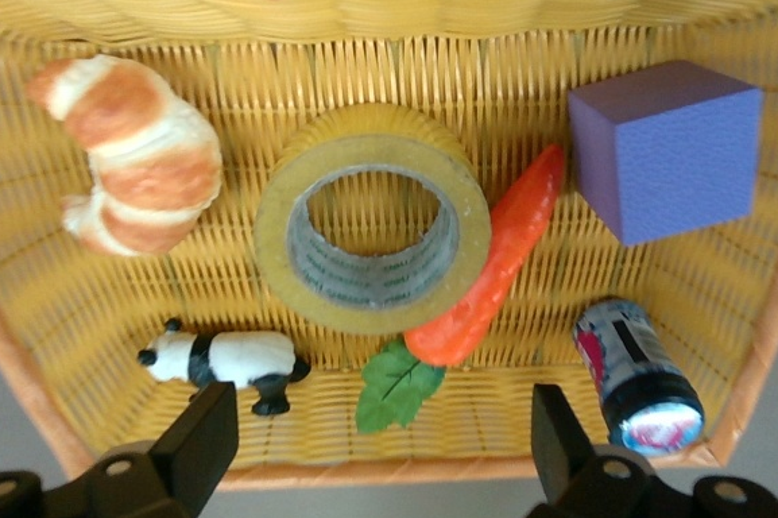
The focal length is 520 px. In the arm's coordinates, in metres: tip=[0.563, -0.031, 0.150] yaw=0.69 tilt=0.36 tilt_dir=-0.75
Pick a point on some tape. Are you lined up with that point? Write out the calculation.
Tape: at (341, 290)
Where the gripper would land: (384, 217)
Offset right in the picture ≈ -0.023 m
Offset up in the picture ≈ -0.024 m
Picture right, in the arm's axes = (cos(yaw), sin(yaw)) = (cos(0.69), sin(0.69)) = (0.771, 0.637)
Picture up, in the arm's axes = (-sin(yaw), cos(yaw)) = (-0.637, 0.771)
Move = offset right × picture right + offset up × picture up = -0.023 × (0.771, 0.637) + (-0.024) × (-0.637, 0.771) = (-0.002, -0.033) m
New position = tip + move = (0.563, -0.031) + (-0.002, -0.033) = (0.561, -0.064) m
Length of the move = √((-0.002)² + (-0.033)²) = 0.033 m
Lined up (within 0.02 m)? 0.033 ≥ 0.02, so no
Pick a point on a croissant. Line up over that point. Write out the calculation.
Croissant: at (153, 149)
Where the gripper would land: (384, 217)
Offset right in the picture ≈ -0.096 m
Offset up in the picture ≈ 0.060 m
Picture right, in the arm's axes = (cos(yaw), sin(yaw)) = (cos(0.69), sin(0.69)) = (0.771, 0.637)
Picture up, in the arm's axes = (-sin(yaw), cos(yaw)) = (-0.637, 0.771)
Move = offset right × picture right + offset up × picture up = -0.096 × (0.771, 0.637) + 0.060 × (-0.637, 0.771) = (-0.112, -0.015) m
New position = tip + move = (0.563, -0.031) + (-0.112, -0.015) = (0.451, -0.046) m
Length of the move = √((-0.112)² + (-0.015)²) = 0.113 m
Lined up before moving (within 0.02 m)? 0.113 ≥ 0.02, so no
